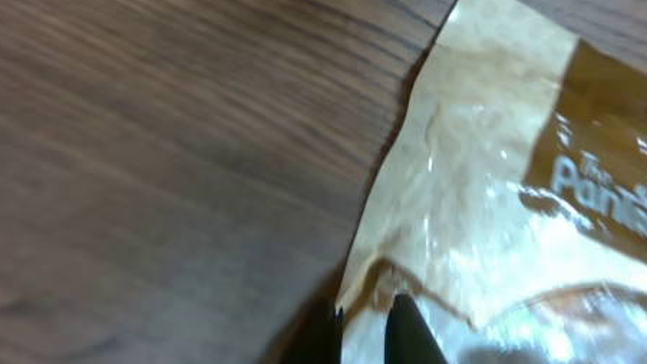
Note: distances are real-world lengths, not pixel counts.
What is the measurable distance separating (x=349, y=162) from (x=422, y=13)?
59 mm

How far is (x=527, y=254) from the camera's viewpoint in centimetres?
14.8

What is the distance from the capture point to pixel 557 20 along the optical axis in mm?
155

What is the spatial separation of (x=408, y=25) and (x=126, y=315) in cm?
15.6

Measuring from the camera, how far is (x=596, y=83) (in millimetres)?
150

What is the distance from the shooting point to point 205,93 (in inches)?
6.72

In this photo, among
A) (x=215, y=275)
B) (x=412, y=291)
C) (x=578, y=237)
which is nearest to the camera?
(x=578, y=237)

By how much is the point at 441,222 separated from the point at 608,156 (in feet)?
0.192

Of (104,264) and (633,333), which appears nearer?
(633,333)

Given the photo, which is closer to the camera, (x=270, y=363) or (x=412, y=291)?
(x=412, y=291)

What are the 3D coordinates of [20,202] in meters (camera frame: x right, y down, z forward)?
(-0.115, 0.008, 0.186)

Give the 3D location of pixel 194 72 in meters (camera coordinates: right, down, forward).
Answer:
(-0.046, -0.040, 0.169)

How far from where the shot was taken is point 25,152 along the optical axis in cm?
18.1

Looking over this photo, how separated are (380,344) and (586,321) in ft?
0.235

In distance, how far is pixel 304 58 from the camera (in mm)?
165

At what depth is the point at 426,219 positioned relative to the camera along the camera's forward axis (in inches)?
6.07

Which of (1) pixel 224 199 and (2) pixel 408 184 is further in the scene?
(1) pixel 224 199

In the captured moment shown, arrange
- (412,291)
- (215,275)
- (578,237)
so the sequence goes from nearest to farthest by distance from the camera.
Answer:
(578,237)
(412,291)
(215,275)

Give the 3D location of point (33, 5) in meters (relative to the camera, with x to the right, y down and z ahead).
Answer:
(-0.102, -0.063, 0.168)

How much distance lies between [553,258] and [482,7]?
88mm

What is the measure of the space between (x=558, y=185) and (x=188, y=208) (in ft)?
0.430

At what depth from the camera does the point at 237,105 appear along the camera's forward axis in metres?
0.171

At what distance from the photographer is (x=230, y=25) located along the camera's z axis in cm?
16.4
